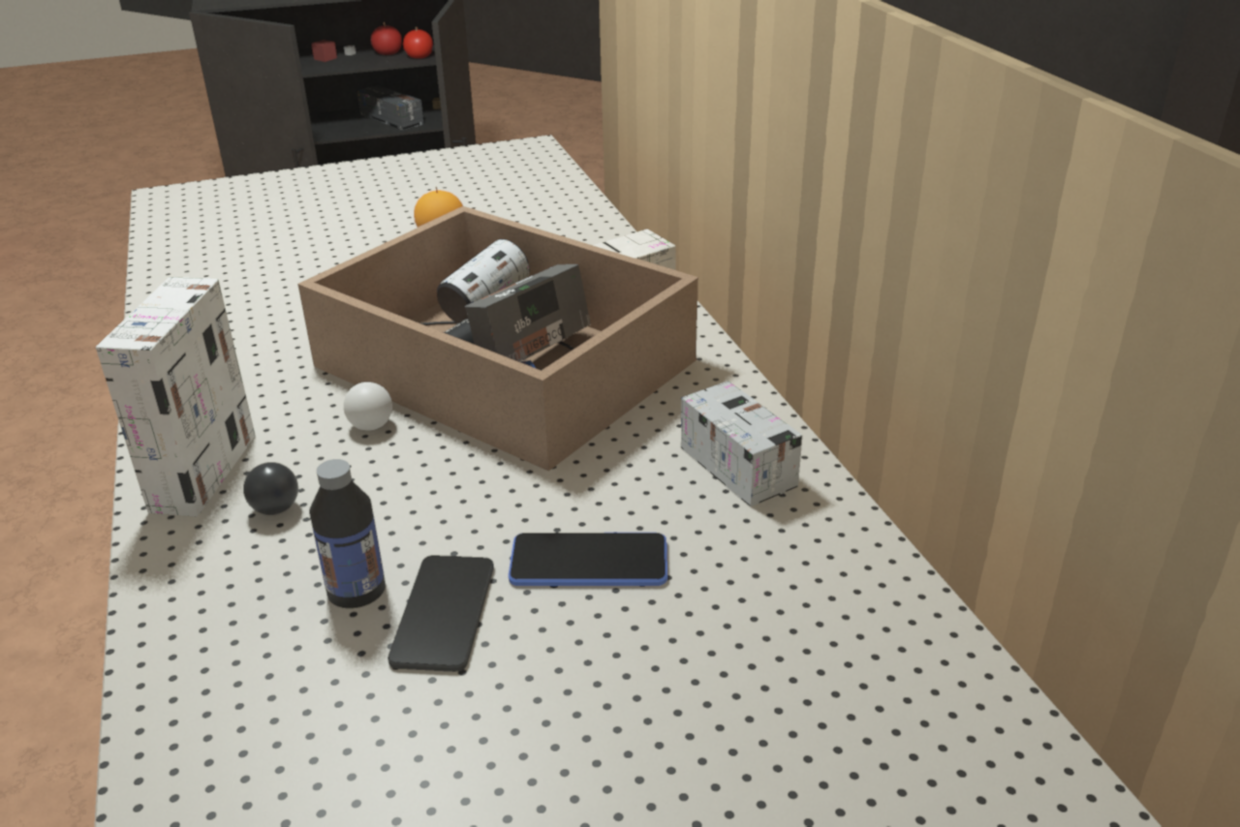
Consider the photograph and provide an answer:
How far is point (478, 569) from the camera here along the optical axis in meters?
1.105

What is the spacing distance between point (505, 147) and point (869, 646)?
1.403 metres

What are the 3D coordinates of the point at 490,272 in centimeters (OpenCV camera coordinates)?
(-17.0, -18.5, 146.9)

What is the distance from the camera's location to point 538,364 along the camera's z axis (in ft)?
4.747

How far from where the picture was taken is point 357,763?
918 mm

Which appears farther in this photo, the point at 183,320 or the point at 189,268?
the point at 189,268

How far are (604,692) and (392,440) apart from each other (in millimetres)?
471

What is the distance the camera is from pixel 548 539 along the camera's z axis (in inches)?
44.95

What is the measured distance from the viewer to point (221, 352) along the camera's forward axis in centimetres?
122.8

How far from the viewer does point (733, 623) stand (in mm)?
1048

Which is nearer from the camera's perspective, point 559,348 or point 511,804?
point 511,804

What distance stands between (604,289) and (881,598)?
596 millimetres

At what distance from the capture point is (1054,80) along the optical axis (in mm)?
984

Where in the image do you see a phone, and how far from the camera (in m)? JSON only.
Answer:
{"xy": [442, 614], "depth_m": 1.053}

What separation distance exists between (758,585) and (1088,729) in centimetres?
35.7

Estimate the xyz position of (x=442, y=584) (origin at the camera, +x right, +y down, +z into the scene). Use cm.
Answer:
(-17.3, 16.7, 108.8)

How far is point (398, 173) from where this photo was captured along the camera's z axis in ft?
6.665

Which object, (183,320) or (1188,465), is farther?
(183,320)
